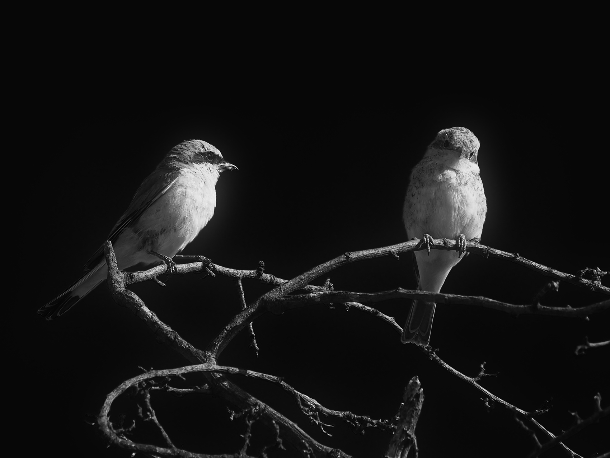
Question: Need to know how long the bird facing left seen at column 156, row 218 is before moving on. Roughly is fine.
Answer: It's 167 mm long.

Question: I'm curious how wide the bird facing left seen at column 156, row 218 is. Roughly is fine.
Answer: Maybe 50 mm.

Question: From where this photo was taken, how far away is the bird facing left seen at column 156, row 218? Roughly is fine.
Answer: The camera is 582 mm from the bird facing left seen at column 156, row 218.

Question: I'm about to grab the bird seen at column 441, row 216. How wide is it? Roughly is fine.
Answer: It measures about 53 mm.

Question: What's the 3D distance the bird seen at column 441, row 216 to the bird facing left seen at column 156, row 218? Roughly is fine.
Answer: About 196 mm apart.

